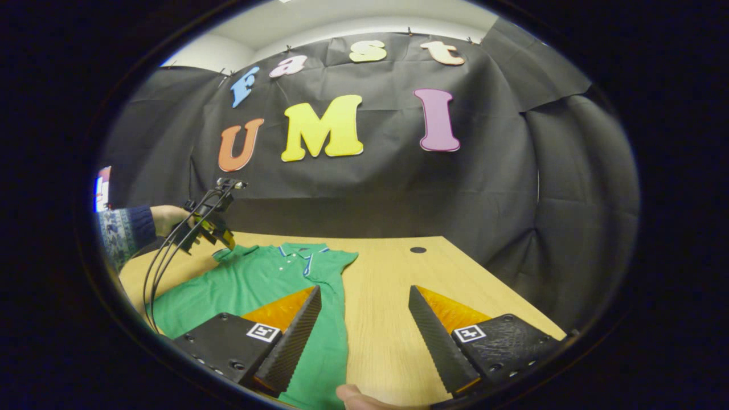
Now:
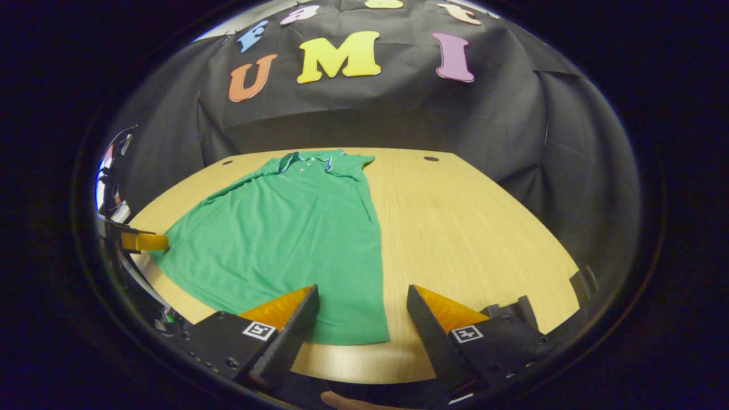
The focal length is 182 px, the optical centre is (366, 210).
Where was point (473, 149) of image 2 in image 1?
[463, 228]
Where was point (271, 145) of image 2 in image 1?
[259, 228]
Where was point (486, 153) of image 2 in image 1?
[476, 229]
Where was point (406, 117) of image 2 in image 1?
[391, 203]
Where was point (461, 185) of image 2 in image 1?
[447, 285]
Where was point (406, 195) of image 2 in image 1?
[383, 309]
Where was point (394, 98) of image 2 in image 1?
[377, 183]
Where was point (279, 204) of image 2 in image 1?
hidden
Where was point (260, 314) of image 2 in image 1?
on the gripper
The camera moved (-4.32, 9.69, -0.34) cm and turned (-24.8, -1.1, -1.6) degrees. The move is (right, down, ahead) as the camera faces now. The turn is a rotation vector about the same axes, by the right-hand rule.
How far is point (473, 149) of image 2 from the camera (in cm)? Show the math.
In image 1: (463, 228)
Lens distortion: too large to triangulate
Depth ≈ 60.6 cm
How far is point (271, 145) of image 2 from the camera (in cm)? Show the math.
In image 1: (259, 228)
Lens distortion: too large to triangulate
Depth ≈ 71.3 cm
